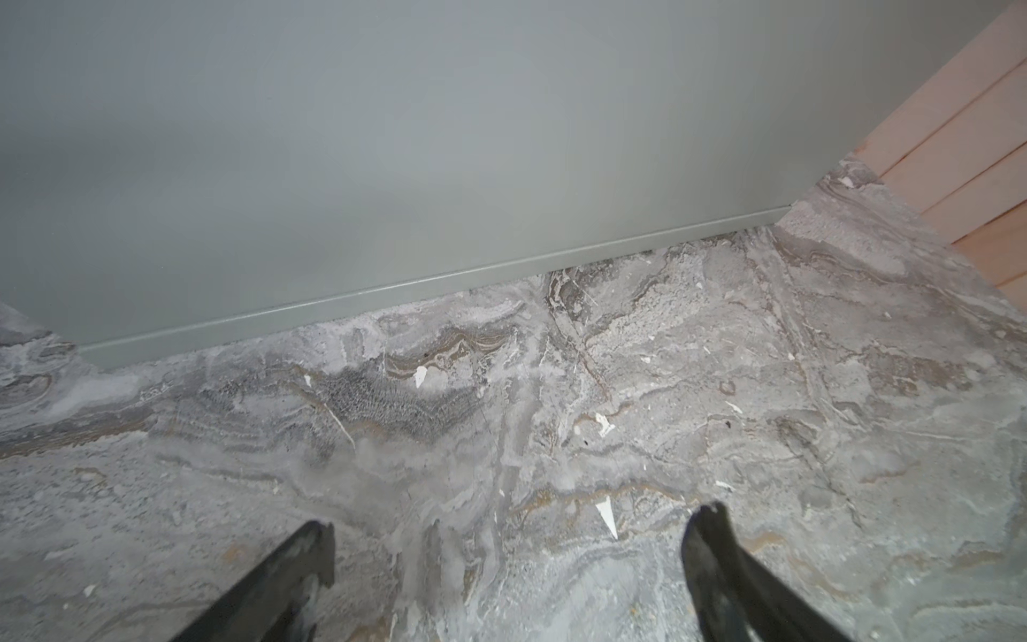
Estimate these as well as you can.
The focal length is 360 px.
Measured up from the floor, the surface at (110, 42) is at 5.6 inches.
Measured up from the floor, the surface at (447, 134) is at 4.4 inches.
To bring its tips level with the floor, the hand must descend 4.1 inches.
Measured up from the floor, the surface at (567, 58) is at 5.5 inches.
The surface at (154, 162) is 4.3 inches above the floor.
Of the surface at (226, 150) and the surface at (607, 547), the surface at (226, 150) is higher.
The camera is 8.2 inches above the floor.
